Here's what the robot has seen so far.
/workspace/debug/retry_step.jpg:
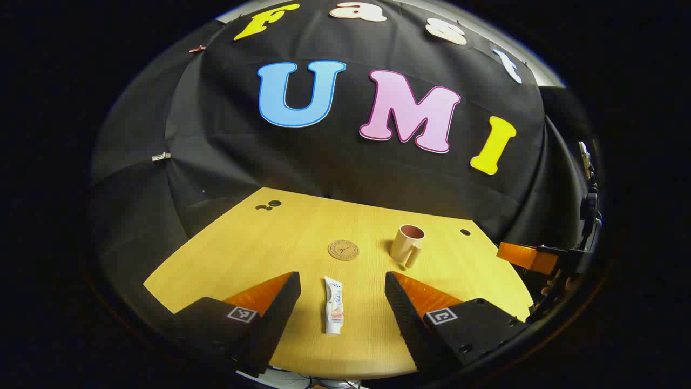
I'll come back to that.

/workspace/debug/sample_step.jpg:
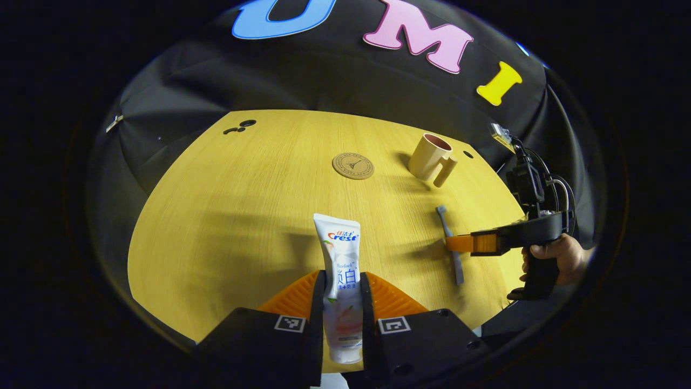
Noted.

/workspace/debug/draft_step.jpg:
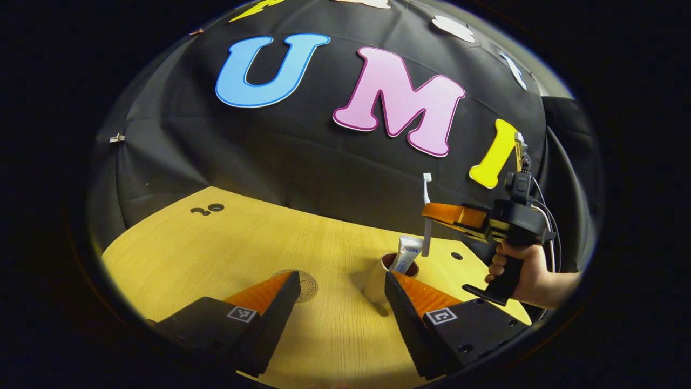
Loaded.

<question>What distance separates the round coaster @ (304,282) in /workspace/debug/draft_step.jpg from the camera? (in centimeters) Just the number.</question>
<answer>29.6</answer>
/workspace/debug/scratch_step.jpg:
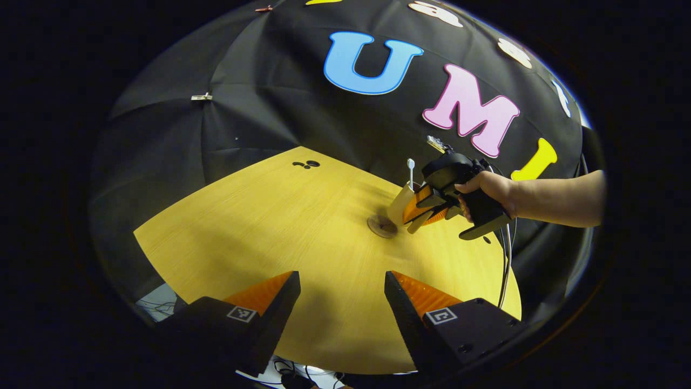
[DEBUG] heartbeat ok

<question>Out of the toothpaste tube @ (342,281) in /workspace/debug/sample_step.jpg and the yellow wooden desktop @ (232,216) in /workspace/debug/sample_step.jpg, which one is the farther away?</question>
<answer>yellow wooden desktop</answer>
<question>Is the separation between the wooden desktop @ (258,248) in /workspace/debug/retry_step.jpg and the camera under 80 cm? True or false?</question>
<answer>True</answer>
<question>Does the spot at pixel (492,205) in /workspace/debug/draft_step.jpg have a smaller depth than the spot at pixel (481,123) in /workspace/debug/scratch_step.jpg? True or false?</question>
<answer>False</answer>
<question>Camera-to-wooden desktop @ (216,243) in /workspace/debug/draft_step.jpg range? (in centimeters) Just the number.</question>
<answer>29.6</answer>
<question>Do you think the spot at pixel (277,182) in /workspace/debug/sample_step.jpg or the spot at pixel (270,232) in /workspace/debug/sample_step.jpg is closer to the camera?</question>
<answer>spot at pixel (270,232) in /workspace/debug/sample_step.jpg</answer>
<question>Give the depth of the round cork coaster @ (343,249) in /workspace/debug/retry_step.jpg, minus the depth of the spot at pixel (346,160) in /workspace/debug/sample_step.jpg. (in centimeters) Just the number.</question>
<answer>10.3</answer>
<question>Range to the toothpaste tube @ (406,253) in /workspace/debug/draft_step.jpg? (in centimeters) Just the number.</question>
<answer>25.5</answer>
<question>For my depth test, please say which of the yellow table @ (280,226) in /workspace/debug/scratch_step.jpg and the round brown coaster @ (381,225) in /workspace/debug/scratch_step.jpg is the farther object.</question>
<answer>round brown coaster</answer>
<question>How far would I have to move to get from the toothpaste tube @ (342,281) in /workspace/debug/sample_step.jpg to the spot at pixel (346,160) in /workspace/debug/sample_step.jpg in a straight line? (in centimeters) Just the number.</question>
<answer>31.3</answer>
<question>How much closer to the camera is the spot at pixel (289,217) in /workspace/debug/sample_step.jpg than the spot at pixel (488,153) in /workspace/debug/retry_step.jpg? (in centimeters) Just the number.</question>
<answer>28.3</answer>
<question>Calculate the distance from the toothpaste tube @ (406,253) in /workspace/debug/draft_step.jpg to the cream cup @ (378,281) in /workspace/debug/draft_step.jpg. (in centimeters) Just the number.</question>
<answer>7.7</answer>
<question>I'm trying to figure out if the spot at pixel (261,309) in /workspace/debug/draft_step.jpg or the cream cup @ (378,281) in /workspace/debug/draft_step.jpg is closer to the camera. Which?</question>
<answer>spot at pixel (261,309) in /workspace/debug/draft_step.jpg</answer>
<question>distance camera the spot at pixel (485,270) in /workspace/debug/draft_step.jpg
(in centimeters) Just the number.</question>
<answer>43.2</answer>
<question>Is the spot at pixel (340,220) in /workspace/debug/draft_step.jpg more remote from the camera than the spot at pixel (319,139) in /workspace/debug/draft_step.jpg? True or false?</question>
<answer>True</answer>
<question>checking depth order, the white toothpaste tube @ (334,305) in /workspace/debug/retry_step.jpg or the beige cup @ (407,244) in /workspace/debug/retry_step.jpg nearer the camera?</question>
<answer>white toothpaste tube</answer>
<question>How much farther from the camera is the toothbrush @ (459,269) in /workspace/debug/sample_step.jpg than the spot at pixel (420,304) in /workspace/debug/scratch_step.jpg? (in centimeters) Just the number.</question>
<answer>15.1</answer>
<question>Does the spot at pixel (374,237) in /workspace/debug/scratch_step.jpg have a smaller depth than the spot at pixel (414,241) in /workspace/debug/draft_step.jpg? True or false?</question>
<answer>False</answer>
